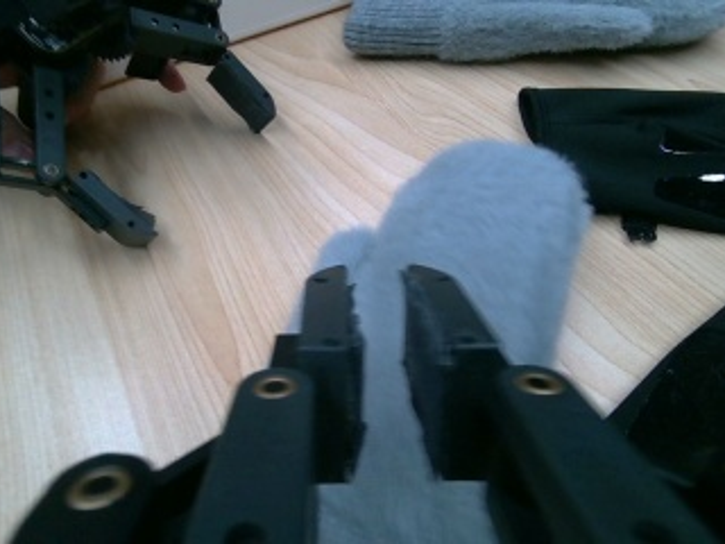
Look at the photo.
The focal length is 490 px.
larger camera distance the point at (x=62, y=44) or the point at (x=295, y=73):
point at (x=295, y=73)
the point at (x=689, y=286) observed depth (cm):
20.3
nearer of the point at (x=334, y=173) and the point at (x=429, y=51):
point at (x=334, y=173)
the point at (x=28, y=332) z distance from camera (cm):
19.5
